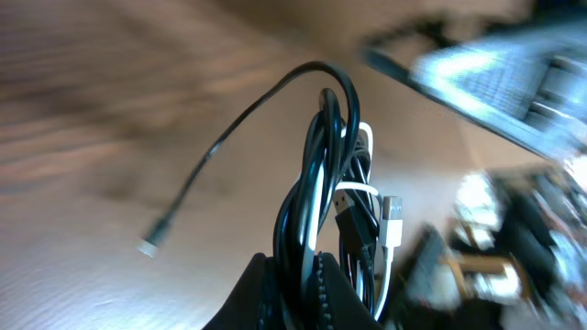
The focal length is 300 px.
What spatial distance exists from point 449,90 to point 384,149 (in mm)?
410

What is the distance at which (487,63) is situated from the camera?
0.138 m

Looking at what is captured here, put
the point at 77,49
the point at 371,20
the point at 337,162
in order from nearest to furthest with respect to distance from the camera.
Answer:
the point at 337,162
the point at 77,49
the point at 371,20

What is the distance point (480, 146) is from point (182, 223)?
87.5 cm

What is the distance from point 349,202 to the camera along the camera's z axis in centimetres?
13.5

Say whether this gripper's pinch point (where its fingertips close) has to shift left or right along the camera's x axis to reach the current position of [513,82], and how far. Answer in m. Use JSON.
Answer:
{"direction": "right", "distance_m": 0.104}

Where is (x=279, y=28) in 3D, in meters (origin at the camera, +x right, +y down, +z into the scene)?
(-0.022, -0.184, 0.400)

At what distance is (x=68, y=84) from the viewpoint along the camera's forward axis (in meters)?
0.237

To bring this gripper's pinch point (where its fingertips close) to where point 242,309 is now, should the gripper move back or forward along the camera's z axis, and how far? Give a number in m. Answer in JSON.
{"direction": "back", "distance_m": 0.034}

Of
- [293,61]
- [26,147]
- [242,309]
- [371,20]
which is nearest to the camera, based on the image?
[242,309]

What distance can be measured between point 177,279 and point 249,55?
260mm

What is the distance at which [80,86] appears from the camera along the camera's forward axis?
0.243 metres

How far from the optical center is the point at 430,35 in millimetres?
228

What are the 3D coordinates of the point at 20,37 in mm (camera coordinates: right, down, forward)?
(-206, -96, 221)

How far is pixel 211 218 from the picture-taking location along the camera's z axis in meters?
0.306

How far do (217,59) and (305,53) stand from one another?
0.485 ft

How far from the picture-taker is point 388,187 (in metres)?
0.536

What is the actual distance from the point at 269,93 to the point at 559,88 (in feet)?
0.955

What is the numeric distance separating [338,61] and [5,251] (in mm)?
448

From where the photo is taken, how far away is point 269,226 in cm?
35.3

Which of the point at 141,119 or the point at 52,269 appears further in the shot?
the point at 141,119

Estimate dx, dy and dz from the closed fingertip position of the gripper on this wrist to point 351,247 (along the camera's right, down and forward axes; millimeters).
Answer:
(27, 4, 41)

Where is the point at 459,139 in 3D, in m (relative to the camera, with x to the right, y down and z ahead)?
(0.440, -0.069, 0.798)

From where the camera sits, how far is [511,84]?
140 mm

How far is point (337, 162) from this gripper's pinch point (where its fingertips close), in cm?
3.7

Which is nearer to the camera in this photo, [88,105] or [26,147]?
[26,147]

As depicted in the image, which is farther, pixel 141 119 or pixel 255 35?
pixel 255 35
